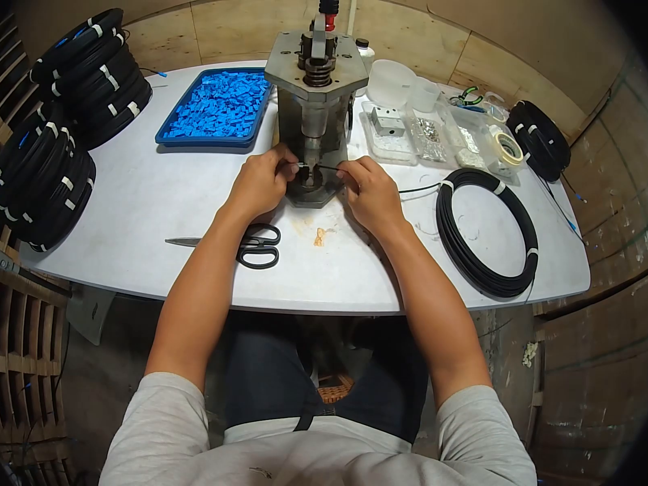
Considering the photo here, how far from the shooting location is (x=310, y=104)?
262 millimetres

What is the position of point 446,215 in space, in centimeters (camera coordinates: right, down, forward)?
(22.9, -5.2, 42.6)

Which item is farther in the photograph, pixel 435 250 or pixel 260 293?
pixel 435 250

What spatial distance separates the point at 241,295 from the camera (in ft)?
1.164

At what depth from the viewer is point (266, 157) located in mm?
342

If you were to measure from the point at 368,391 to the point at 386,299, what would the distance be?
243mm

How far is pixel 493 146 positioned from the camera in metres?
0.491

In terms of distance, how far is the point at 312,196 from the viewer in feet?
1.404

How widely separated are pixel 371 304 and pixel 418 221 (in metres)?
0.190

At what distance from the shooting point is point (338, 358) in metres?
0.986

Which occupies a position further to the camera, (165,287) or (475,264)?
(475,264)

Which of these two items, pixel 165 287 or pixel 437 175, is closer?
pixel 165 287

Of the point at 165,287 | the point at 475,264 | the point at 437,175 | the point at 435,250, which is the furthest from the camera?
the point at 437,175

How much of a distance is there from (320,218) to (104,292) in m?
1.189

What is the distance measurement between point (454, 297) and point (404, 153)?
0.337 meters

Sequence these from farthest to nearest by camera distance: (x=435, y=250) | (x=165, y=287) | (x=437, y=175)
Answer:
1. (x=437, y=175)
2. (x=435, y=250)
3. (x=165, y=287)

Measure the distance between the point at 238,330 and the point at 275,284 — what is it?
0.544 ft

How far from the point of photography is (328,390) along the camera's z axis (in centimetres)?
56.5

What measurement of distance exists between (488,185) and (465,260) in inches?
9.67

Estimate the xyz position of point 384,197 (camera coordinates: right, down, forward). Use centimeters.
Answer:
(9.1, -6.7, 36.2)

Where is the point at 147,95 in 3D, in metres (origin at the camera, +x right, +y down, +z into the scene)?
(-0.507, -0.440, 0.495)

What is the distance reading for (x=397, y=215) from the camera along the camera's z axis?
37.4cm

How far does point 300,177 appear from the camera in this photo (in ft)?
1.426
